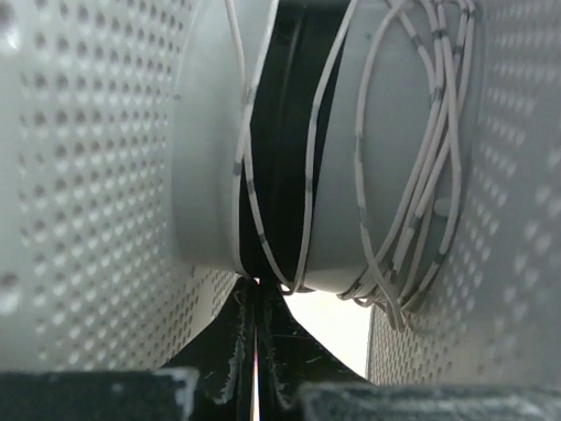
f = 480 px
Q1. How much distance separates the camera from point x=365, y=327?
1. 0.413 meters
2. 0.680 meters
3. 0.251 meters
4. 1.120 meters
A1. 1.

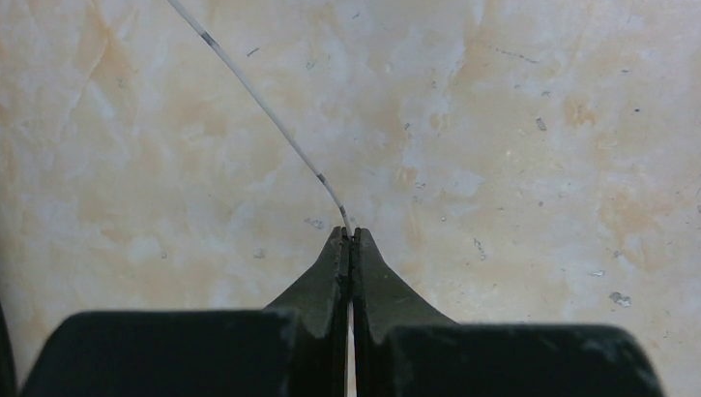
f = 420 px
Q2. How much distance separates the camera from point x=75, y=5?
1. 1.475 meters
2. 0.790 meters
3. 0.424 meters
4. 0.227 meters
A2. 4.

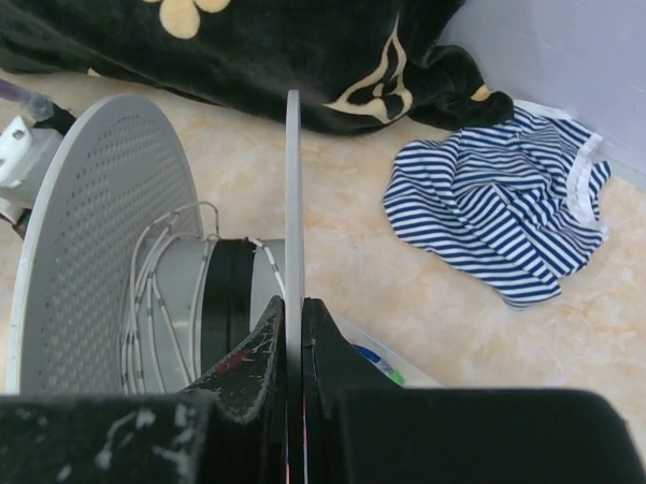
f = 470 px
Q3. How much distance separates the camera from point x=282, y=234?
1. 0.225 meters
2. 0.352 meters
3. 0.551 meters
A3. 3.

